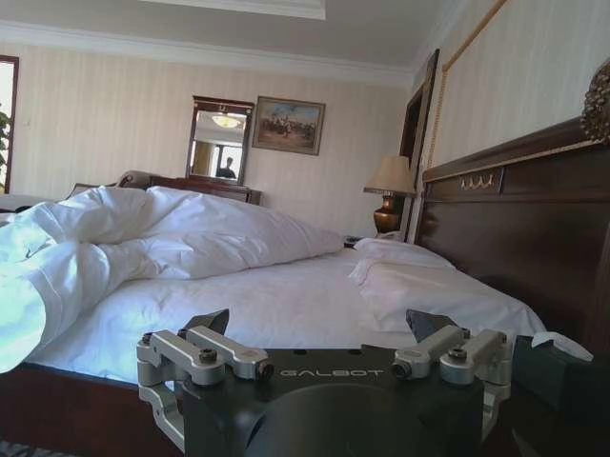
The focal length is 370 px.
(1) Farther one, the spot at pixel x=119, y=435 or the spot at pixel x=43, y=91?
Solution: spot at pixel x=43, y=91
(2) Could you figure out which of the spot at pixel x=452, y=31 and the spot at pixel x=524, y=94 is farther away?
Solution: spot at pixel x=452, y=31
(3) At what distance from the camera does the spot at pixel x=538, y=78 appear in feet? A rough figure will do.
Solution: 4
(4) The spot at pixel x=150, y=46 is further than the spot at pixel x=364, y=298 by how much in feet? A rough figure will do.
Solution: 11
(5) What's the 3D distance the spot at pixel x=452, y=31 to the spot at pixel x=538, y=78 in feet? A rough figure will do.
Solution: 5
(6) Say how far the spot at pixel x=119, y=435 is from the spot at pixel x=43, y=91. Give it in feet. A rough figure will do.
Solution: 17
